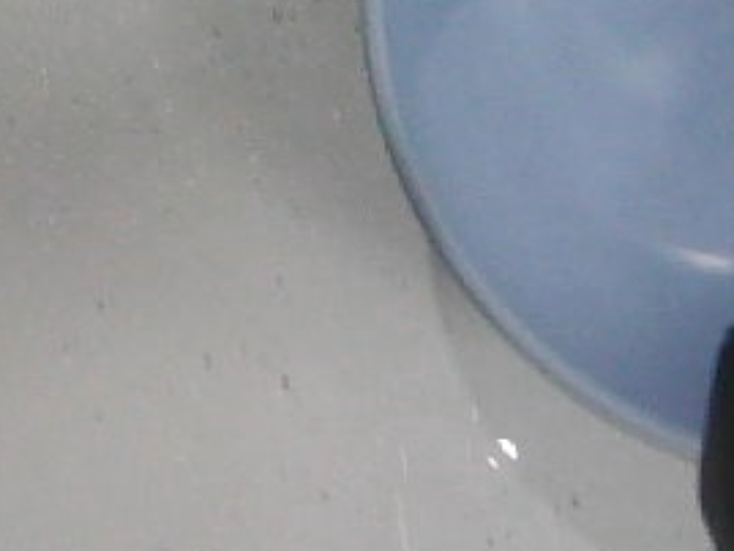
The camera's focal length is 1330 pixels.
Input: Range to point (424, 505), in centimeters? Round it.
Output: 25 cm
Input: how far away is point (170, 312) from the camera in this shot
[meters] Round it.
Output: 0.25 m
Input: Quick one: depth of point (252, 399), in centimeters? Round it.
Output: 25 cm
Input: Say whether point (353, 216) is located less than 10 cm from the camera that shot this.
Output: no
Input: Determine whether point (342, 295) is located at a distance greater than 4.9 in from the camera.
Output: yes
